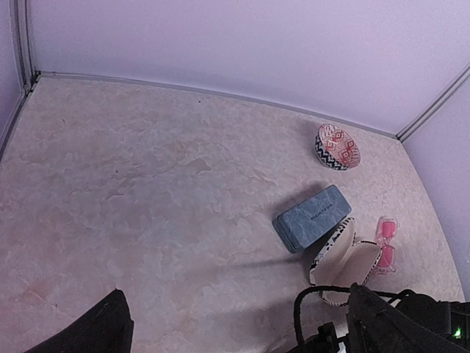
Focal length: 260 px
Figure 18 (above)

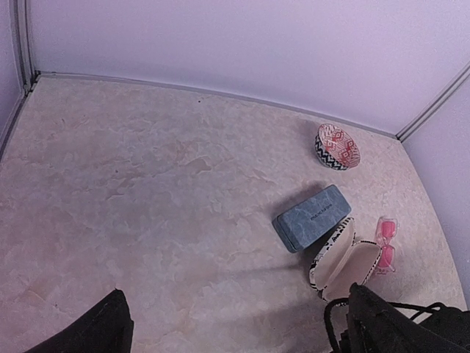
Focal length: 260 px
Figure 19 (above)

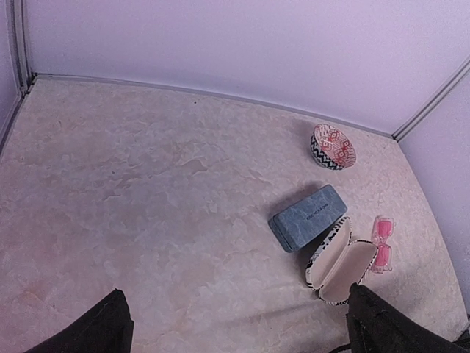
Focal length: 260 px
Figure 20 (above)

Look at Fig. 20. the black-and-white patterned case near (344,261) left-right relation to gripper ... right
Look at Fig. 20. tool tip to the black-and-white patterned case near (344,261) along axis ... 9.8 inches
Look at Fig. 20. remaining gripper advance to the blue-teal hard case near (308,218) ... 11.1 inches
